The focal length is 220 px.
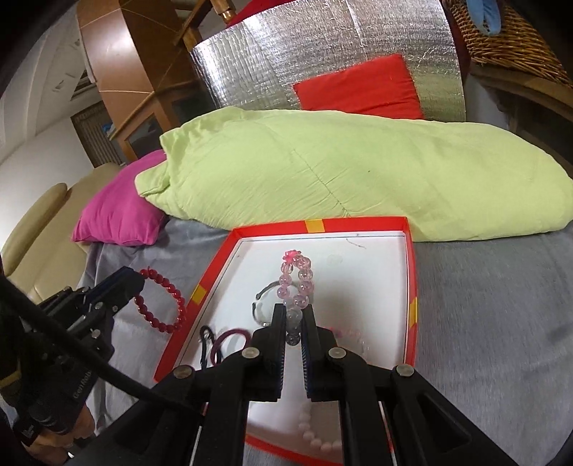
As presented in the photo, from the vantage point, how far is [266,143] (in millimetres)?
277

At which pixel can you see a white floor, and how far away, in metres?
(364, 277), 0.235 metres

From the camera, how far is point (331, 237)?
29.6 cm

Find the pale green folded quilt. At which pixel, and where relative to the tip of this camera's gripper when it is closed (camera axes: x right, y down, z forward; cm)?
(358, 169), offset (8.0, -13.5, 10.8)

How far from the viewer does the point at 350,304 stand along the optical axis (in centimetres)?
21.9

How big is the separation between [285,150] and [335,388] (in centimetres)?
26.8

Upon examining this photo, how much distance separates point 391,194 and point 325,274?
0.124 meters

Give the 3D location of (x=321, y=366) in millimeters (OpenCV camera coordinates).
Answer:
(12, 44, 76)

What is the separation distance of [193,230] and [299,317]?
0.422m

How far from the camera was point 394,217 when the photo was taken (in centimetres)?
24.6

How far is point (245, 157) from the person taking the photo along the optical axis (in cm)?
28.6

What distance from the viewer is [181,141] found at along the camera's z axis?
0.385 meters

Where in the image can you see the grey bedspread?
[484,305]

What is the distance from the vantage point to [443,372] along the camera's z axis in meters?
0.137

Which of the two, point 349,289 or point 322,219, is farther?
point 322,219

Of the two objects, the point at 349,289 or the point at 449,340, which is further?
the point at 349,289

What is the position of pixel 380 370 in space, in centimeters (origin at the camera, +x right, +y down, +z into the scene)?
(3.6, 4.7, 7.4)

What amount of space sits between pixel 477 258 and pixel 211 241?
18.21 inches

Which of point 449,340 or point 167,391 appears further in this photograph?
point 449,340

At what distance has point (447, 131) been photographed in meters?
0.244
